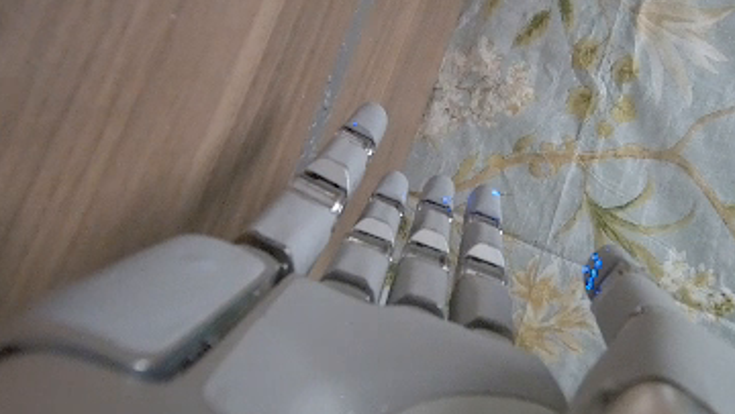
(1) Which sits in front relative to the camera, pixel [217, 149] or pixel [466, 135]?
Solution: pixel [217, 149]
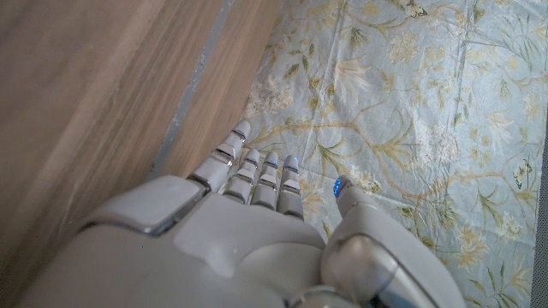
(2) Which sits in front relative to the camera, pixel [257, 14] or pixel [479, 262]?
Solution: pixel [257, 14]
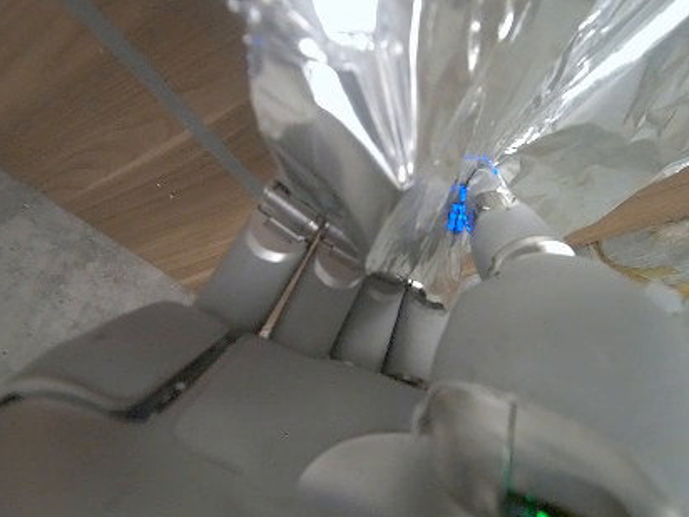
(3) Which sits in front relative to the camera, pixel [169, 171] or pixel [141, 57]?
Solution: pixel [141, 57]
